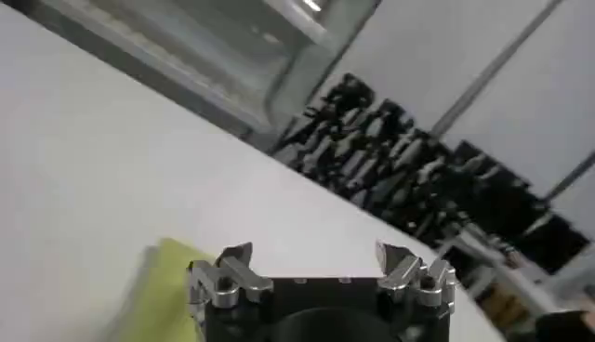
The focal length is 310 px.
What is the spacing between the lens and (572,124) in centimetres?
215.9

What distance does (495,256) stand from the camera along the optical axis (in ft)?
5.637

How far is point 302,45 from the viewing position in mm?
1326

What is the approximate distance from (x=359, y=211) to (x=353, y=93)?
0.656 metres

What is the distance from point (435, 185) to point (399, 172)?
242 mm

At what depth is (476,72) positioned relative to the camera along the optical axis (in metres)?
1.836

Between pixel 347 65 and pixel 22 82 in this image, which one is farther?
pixel 347 65

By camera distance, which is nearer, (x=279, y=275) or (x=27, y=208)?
(x=27, y=208)

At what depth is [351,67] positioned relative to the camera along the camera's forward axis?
5.427 feet

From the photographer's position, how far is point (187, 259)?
28.9cm

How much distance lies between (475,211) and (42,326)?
1998mm

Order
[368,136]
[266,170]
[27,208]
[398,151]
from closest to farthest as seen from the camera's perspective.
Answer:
[27,208], [266,170], [368,136], [398,151]

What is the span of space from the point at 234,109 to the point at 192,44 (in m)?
0.444

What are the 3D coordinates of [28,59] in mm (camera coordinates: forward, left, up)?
(385, 341, 145)

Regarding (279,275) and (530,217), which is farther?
(530,217)

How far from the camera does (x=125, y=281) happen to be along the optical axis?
233 mm

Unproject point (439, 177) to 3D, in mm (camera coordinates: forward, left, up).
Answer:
(1664, -766, -11)

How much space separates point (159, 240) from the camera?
0.288 meters

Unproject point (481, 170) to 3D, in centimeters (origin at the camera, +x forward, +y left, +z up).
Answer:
(181.7, -108.8, 2.7)

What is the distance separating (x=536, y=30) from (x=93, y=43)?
2286 millimetres

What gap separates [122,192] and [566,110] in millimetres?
2734

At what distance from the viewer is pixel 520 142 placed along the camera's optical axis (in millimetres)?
2153

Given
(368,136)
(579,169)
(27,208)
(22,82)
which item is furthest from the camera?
(579,169)
